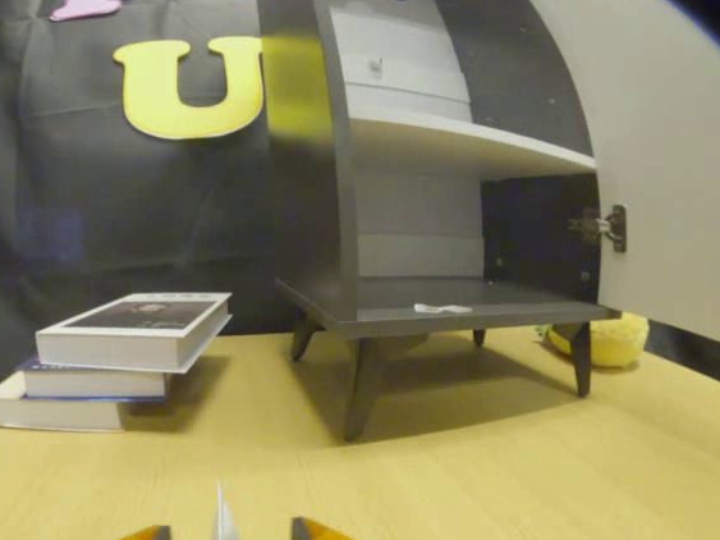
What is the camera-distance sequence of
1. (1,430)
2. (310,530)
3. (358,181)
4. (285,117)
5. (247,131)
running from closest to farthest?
(310,530) < (1,430) < (285,117) < (358,181) < (247,131)

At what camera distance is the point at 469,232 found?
0.710m

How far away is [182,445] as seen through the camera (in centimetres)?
34.2

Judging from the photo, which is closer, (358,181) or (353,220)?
(353,220)

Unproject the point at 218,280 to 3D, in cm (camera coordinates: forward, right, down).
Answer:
(75.1, -27.1, 2.0)

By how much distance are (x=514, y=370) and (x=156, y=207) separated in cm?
71.5

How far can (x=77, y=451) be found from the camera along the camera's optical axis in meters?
0.293

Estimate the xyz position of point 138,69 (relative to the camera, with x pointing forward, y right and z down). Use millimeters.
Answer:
(689, -413, -516)

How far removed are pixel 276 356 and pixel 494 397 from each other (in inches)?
13.99

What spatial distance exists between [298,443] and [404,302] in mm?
198

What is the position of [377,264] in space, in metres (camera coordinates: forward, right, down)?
(0.640, 0.029, -0.011)

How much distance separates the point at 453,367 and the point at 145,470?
0.481 meters

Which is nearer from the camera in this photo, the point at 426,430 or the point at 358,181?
the point at 426,430

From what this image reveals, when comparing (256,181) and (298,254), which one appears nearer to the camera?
(298,254)

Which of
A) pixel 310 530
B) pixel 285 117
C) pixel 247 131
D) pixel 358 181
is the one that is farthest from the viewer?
pixel 247 131

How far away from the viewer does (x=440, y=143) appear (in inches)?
16.85

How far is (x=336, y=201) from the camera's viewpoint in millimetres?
345

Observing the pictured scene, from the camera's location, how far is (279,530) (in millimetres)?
238

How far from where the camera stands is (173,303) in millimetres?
502

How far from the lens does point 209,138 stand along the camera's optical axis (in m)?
0.735

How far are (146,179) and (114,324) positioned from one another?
0.437 m

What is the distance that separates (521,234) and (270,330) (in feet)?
1.700

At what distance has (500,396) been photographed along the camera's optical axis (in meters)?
0.522
